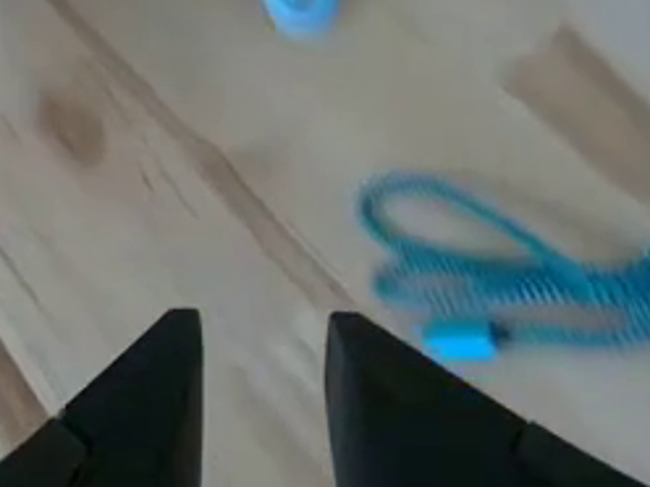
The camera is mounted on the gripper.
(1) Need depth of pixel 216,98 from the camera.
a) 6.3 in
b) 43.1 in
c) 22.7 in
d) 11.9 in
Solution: d
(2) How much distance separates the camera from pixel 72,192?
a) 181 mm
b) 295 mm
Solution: b
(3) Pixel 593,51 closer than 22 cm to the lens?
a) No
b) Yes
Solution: a
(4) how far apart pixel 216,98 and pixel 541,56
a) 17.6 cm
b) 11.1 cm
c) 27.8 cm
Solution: b
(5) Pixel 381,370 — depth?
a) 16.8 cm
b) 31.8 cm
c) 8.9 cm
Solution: c
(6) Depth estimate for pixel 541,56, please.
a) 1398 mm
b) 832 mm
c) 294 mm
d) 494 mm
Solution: c
